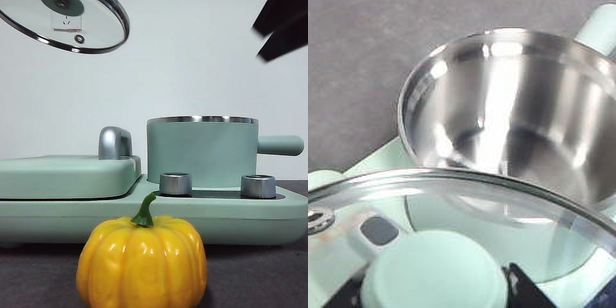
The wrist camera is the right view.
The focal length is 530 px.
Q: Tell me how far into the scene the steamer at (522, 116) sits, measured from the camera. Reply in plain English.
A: Roughly 41.3 cm.
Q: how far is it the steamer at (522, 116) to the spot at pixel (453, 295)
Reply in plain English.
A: ~31.7 cm
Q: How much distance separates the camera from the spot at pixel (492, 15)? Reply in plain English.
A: Roughly 61.2 cm.
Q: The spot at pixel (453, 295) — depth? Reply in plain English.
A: The depth is 10.5 cm.
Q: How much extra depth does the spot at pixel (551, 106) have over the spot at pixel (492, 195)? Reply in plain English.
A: 21.8 cm behind.
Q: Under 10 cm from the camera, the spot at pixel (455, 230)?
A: no
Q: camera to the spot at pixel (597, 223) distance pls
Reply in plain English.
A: I'd estimate 17.4 cm.
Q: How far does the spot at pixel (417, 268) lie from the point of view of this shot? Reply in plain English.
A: It's roughly 11.0 cm from the lens.
